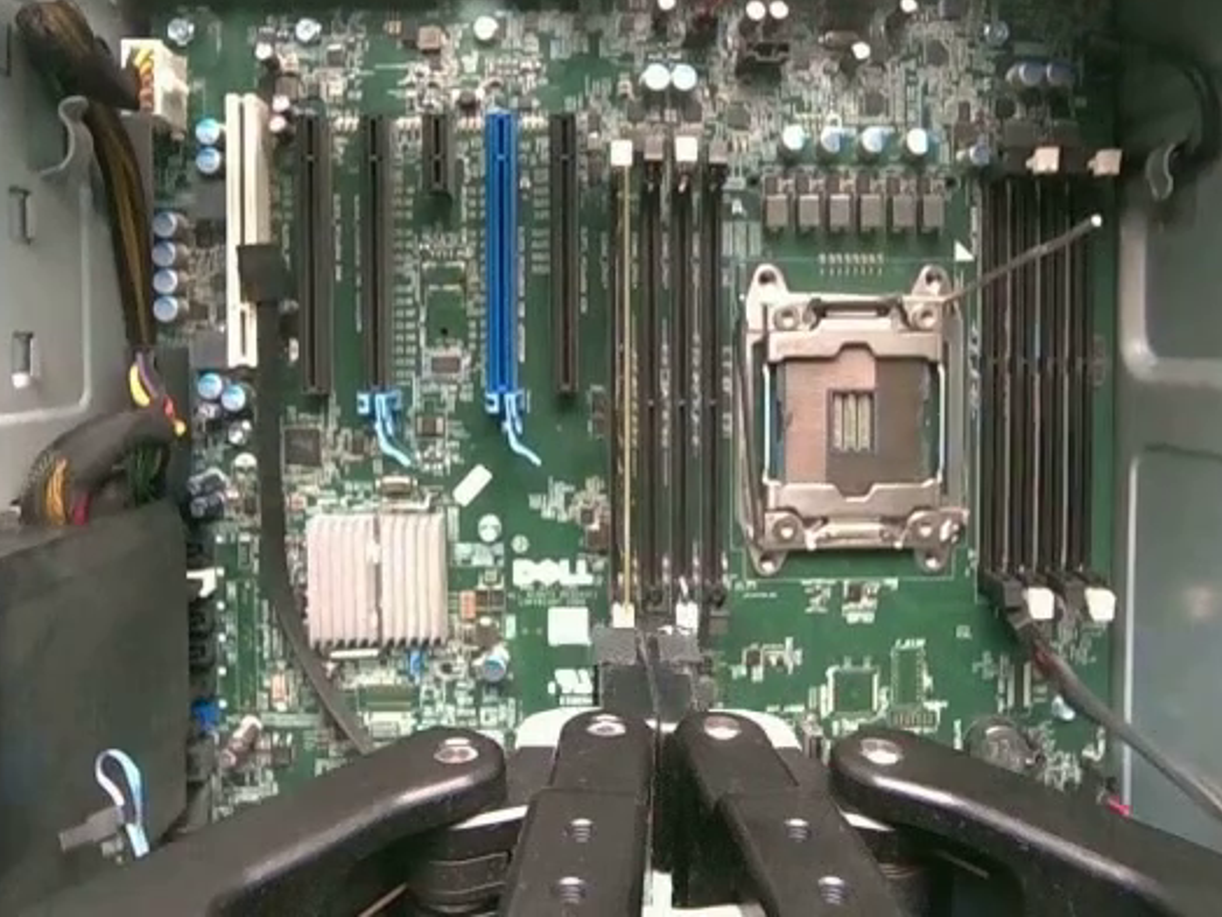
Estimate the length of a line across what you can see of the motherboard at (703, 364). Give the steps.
Real size ~ 30.5 cm
Edges: (194, 381), (1106, 351)
Size in the image = sqrt((1106 - 194)**2 + (381 - 351)**2) = 912 px
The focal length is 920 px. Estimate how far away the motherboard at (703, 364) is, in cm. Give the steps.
Depth = focal length * real size / size in the image = 920 * 30.5 / 912 = 30.8 cm
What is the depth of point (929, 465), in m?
0.309
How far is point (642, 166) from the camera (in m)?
0.302
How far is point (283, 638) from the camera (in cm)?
30.7
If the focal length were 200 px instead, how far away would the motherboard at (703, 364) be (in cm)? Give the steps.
Depth = focal length * real size / size in the image = 200 * 30.5 / 912 = 6.7 cm
